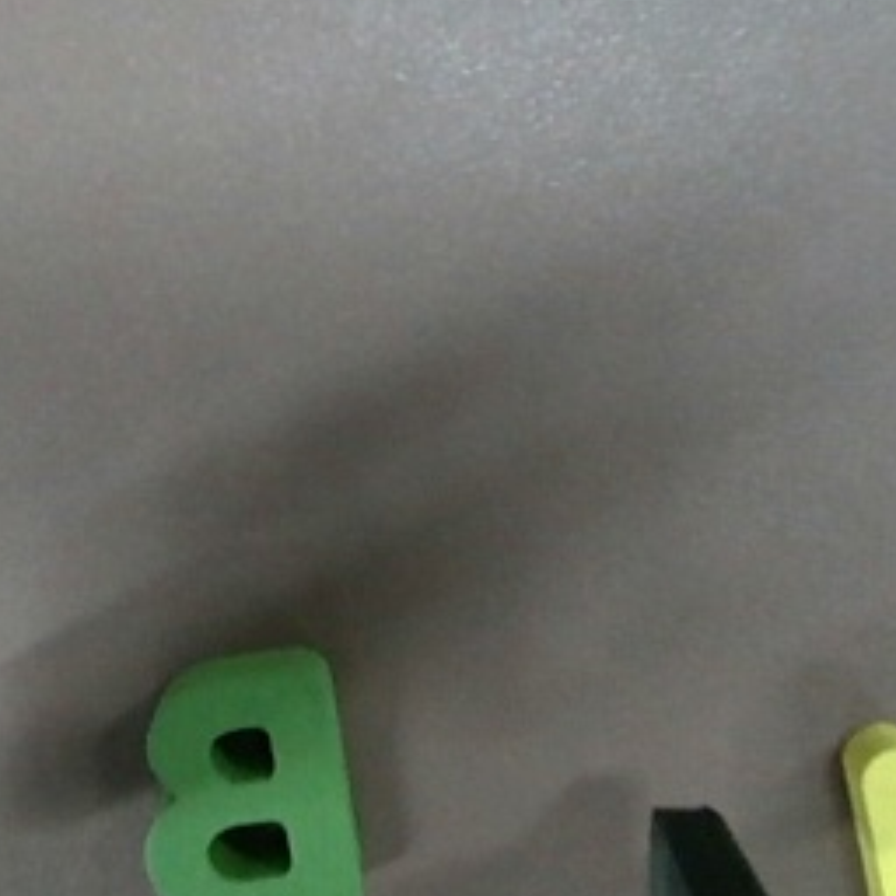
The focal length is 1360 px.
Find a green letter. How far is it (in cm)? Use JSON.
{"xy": [253, 841], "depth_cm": 16.3}
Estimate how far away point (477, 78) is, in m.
0.154
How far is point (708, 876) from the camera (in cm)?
13.0
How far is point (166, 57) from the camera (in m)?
0.156
